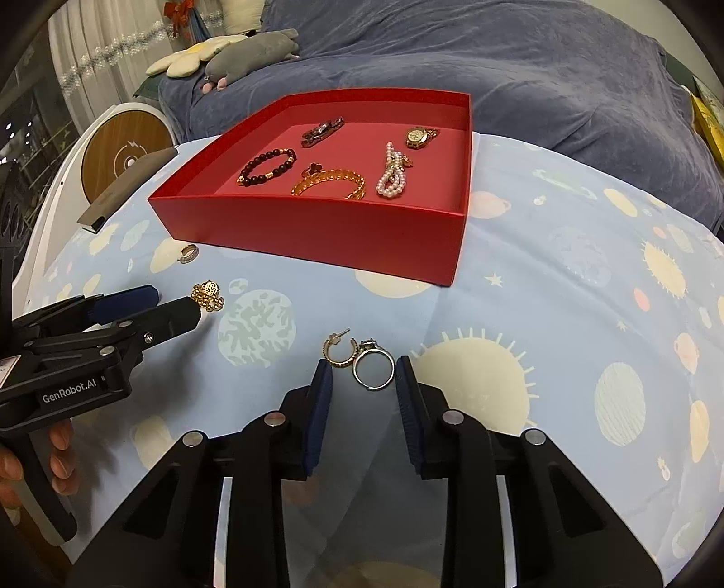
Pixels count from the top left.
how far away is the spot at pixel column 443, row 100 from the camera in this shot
Roughly 0.248 metres

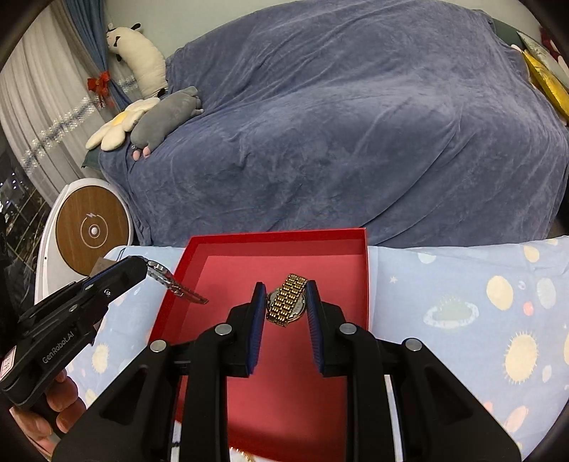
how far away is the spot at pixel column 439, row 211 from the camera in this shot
Roughly 0.556 metres

